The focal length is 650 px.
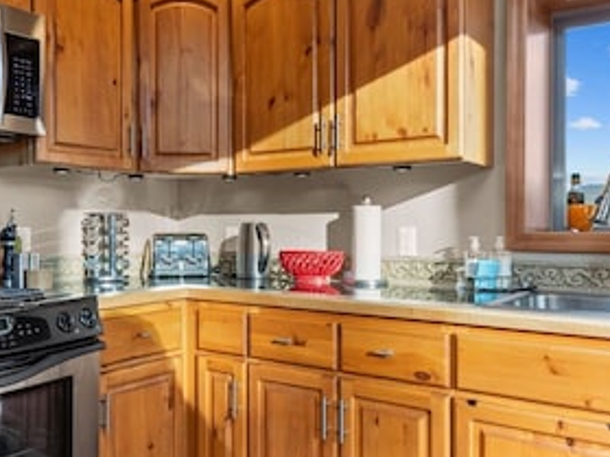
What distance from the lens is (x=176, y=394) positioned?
2.41 metres

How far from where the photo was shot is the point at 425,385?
6.53 ft

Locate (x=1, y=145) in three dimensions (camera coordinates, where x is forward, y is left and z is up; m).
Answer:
(2.31, 1.14, 0.31)

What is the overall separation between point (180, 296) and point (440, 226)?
106 centimetres

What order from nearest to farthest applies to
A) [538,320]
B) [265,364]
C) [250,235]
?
[538,320] < [265,364] < [250,235]

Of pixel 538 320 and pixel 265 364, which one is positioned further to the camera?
pixel 265 364

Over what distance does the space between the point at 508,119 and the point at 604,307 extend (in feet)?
2.42

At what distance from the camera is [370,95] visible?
245 cm

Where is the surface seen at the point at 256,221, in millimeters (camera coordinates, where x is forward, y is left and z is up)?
(3038, 238, 31)

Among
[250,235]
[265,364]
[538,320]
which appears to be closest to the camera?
[538,320]

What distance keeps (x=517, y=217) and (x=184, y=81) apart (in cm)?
142

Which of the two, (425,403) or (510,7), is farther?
(510,7)

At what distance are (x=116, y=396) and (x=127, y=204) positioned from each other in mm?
1068

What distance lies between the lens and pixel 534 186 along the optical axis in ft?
8.43

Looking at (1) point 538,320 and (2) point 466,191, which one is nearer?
(1) point 538,320

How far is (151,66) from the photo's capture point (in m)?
2.68

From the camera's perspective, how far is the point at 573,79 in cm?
265

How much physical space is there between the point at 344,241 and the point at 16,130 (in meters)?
1.42

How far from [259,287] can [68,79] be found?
1072 millimetres

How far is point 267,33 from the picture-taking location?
2.68 m

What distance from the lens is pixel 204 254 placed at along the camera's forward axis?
3.03 m

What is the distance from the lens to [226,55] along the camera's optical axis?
278 centimetres

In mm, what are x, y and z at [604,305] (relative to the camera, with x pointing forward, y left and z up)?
(2263, -953, -248)
